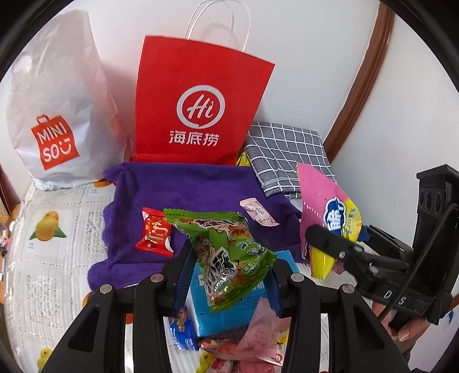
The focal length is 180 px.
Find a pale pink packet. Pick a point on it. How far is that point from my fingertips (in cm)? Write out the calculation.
Where the fingertips would meet: pixel (226, 245), depth ≈ 13.1 cm
Pale pink packet: pixel (258, 212), depth ≈ 33.1 cm
Forward = object depth - fingertip depth = 33.1 - 13.1 = 20.0 cm
Right of the fingertips ≈ 6.1 cm
Down from the fingertips ≈ -0.9 cm
Straight-line distance = √(forward² + right² + down²) = √(20.0² + 6.1² + (-0.9)²) = 20.9 cm
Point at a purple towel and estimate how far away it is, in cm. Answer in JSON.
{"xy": [186, 189], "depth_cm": 34.1}
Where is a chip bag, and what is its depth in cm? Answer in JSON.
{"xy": [330, 212], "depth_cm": 13.2}
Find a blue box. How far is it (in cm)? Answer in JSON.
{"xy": [229, 313], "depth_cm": 16.2}
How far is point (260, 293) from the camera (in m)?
0.184
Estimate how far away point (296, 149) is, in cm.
50.0
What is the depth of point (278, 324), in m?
0.143
